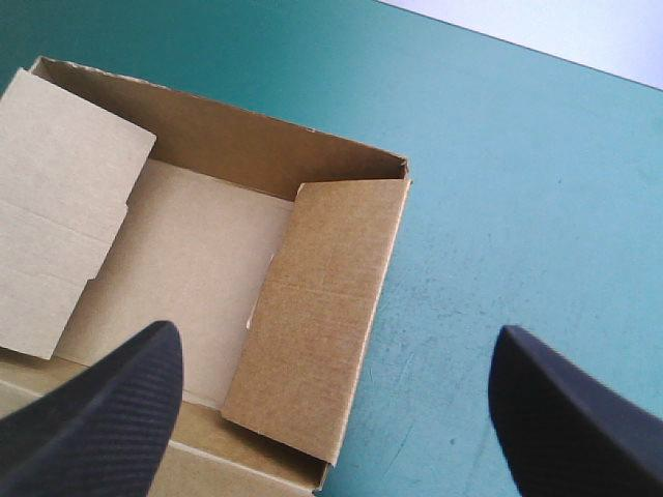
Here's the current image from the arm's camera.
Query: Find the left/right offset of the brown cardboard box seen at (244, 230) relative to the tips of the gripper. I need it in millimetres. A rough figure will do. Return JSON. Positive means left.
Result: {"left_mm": 77}
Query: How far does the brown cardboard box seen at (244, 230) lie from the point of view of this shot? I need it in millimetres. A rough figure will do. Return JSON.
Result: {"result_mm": 446}
